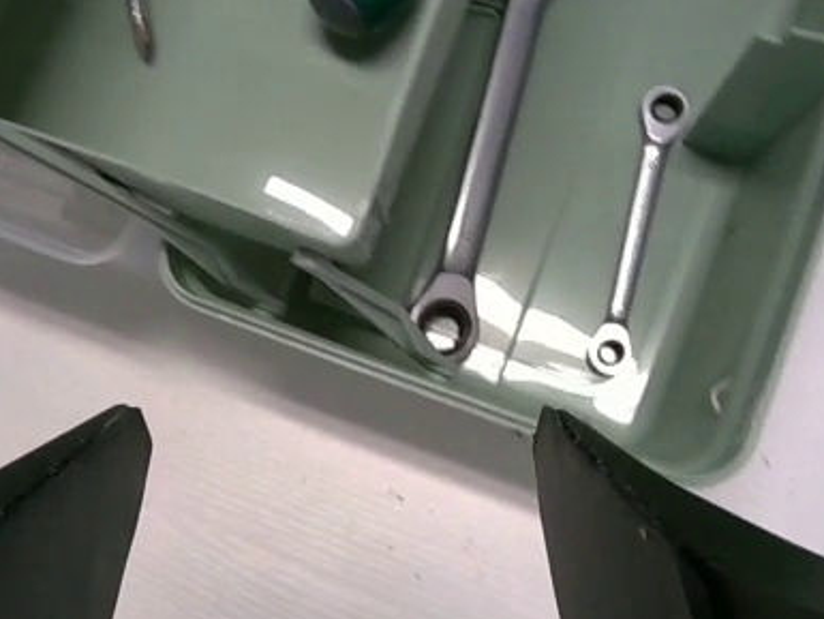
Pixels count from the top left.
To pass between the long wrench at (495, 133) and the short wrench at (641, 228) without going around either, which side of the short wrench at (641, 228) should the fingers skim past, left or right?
left
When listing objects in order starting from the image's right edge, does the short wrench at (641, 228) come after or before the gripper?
before
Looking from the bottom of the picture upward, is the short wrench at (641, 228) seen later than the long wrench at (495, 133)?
no
